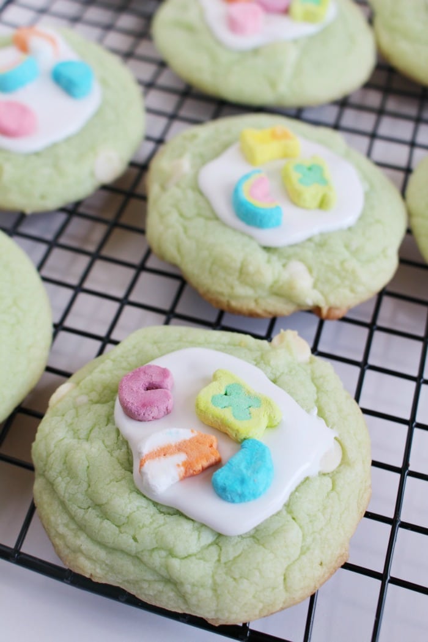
check: width of the green cookie at x=181, y=542 < 14 cm?
=> yes
What is the maximum extent of the teal marshmallow at x=245, y=473? Report lengths in cm.
=> about 1.4 cm
How wide is the white icing on cookie at x=282, y=440 from the gripper's point of view? Report lengths in cm.
=> about 4.3 cm
is the teal marshmallow at x=245, y=473 thinner than 2 cm across
=> yes
So how long's the green clover marshmallow at x=236, y=408? Report lengths in cm.
=> about 1.8 cm
Give me the width of the pink marshmallow piece at x=146, y=393, please. Report lengths in cm.
=> about 1.3 cm
